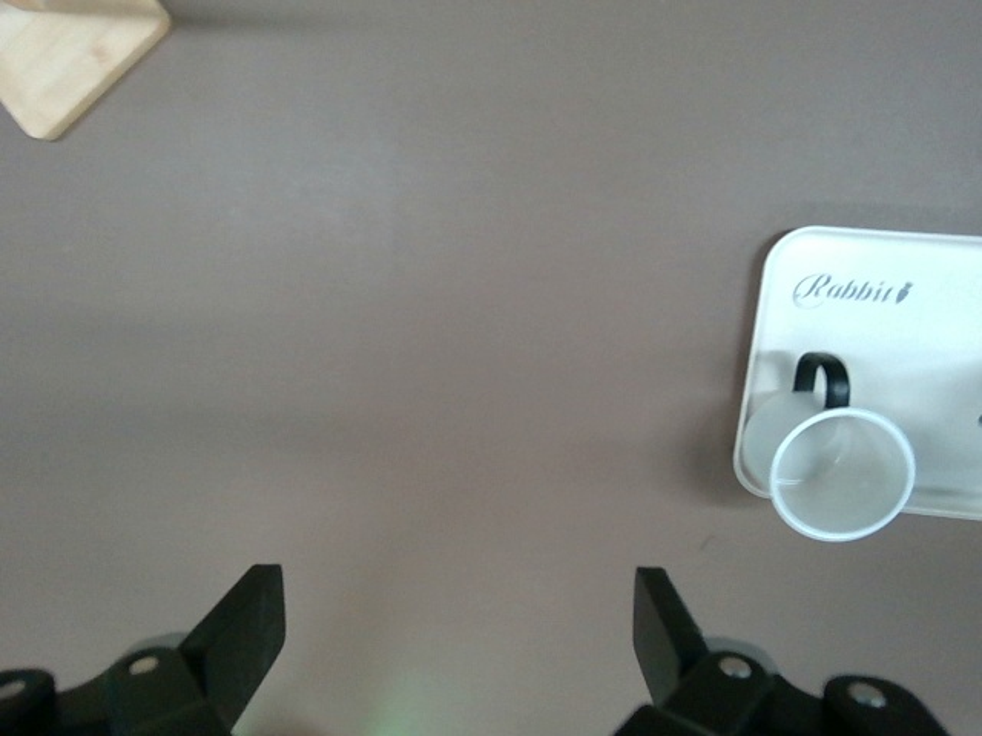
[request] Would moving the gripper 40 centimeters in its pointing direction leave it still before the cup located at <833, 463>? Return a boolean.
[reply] False
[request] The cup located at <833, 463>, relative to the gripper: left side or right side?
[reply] Right.
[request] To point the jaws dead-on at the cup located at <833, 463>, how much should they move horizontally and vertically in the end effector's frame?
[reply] 29.0 centimeters right and 4.0 centimeters down.
